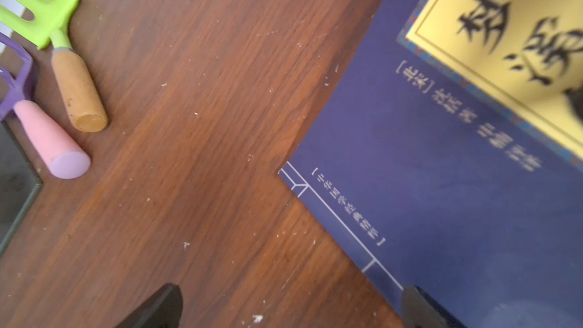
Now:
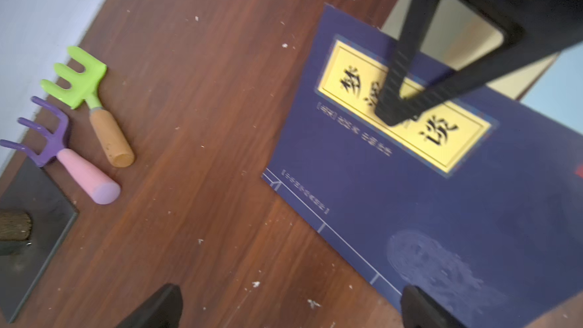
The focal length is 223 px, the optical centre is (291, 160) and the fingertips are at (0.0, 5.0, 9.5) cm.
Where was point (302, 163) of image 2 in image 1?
[350, 163]
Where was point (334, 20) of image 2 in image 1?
out of view
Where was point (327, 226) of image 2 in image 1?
[379, 265]
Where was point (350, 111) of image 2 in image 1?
[464, 79]
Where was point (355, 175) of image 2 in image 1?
[452, 198]
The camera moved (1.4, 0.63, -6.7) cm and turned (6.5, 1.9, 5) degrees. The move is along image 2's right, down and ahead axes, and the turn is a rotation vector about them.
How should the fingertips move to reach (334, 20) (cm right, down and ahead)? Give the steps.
Match in image 1: out of view, so can't triangulate
Depth ~ 13.0 cm
Right of the camera ~ 2.5 cm
Down from the camera ~ -7.7 cm
From the fingertips = (right, down, depth) - fingertips = (2.5, -7.7, 13.0) - (0.0, 5.0, 9.5) = (2.5, -12.7, 3.5) cm
Would closing now pinch that exact spot? no
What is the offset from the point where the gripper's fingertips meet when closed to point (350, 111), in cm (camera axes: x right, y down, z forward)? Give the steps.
Match in image 1: (464, 79)
Lens distortion: small
Without the rotation = (464, 79) rotated by (-6.5, -1.9, -5) degrees = (440, 95)
Shift in x = 440 - 350 = 90 px
Pixels from centre = 440 - 291 = 149 px
Depth = (focal length * move right - pixels from centre * move ahead) / shift = (223 * 1.4 - 149 * (-6.7)) / 90 = (312.2 - (-998.3)) / 90 = 1310.5 / 90 = 14.6 cm
Right of the camera ~ 3.9 cm
Down from the camera ~ -3.0 cm
From the fingertips = (right, down, depth) - fingertips = (3.9, -3.0, 14.6) - (0.0, 5.0, 9.5) = (3.9, -8.0, 5.1) cm
Would closing now pinch that exact spot? no
